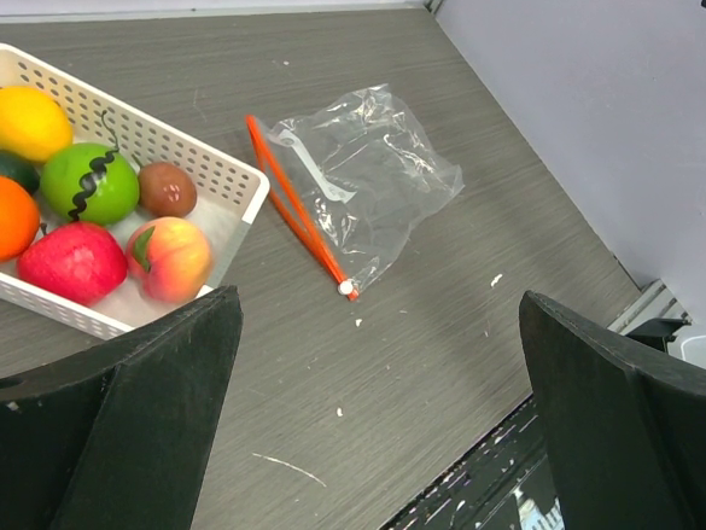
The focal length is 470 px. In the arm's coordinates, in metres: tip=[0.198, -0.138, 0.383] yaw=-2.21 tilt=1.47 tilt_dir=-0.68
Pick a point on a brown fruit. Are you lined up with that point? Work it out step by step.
Brown fruit: at (167, 188)
Going straight down, the gripper lands at: (219, 459)
Offset right in the picture ≈ -0.106 m
Offset up in the picture ≈ 0.241 m
Picture right, in the arm's axes = (cos(yaw), sin(yaw)) = (cos(-2.21), sin(-2.21)) = (-0.597, -0.803)
Picture up, in the arm's axes = (-sin(yaw), cos(yaw)) = (0.803, -0.597)
Move = offset right * picture right + offset up * picture up = -0.106 * (-0.597, -0.803) + 0.241 * (0.803, -0.597) = (0.257, -0.059) m
New position = tip + move = (0.198, -0.138) + (0.257, -0.059) = (0.455, -0.197) m
Length of the move = sqrt(0.257^2 + (-0.059)^2) = 0.264 m
Lined up (within 0.02 m)? 0.264 >= 0.02, so no
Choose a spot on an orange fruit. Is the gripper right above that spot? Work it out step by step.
Orange fruit: at (19, 213)
Going straight down, the gripper lands at: (219, 459)
Offset right in the picture ≈ -0.204 m
Offset up in the picture ≈ 0.164 m
Picture right, in the arm's axes = (cos(yaw), sin(yaw)) = (cos(-2.21), sin(-2.21)) = (-0.597, -0.803)
Picture up, in the arm's axes = (-sin(yaw), cos(yaw)) = (0.803, -0.597)
Move = offset right * picture right + offset up * picture up = -0.204 * (-0.597, -0.803) + 0.164 * (0.803, -0.597) = (0.253, 0.066) m
New position = tip + move = (0.198, -0.138) + (0.253, 0.066) = (0.451, -0.072) m
Length of the move = sqrt(0.253^2 + 0.066^2) = 0.261 m
Lined up (within 0.02 m)? 0.261 >= 0.02, so no
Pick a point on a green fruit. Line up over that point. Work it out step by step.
Green fruit: at (89, 185)
Going straight down, the gripper lands at: (219, 459)
Offset right in the picture ≈ -0.164 m
Offset up in the picture ≈ 0.204 m
Picture right, in the arm's axes = (cos(yaw), sin(yaw)) = (cos(-2.21), sin(-2.21)) = (-0.597, -0.803)
Picture up, in the arm's axes = (-sin(yaw), cos(yaw)) = (0.803, -0.597)
Move = offset right * picture right + offset up * picture up = -0.164 * (-0.597, -0.803) + 0.204 * (0.803, -0.597) = (0.262, 0.010) m
New position = tip + move = (0.198, -0.138) + (0.262, 0.010) = (0.460, -0.128) m
Length of the move = sqrt(0.262^2 + 0.010^2) = 0.262 m
Lined up before the move (within 0.02 m)? 0.262 >= 0.02, so no
